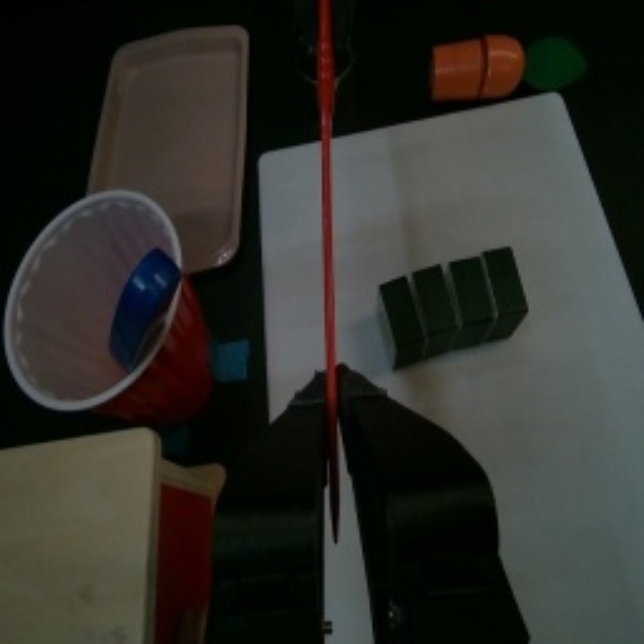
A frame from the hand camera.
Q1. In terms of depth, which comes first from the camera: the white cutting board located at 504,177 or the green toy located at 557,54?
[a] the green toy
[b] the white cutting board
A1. [b] the white cutting board

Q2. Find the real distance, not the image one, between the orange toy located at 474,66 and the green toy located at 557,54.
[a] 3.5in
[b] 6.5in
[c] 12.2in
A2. [a] 3.5in

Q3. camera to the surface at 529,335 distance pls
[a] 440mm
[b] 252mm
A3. [b] 252mm

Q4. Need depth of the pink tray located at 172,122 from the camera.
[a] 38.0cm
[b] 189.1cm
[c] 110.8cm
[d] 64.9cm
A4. [a] 38.0cm

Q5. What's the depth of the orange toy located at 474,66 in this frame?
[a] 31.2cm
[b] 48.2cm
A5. [a] 31.2cm

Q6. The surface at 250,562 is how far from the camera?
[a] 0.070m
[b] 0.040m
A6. [a] 0.070m

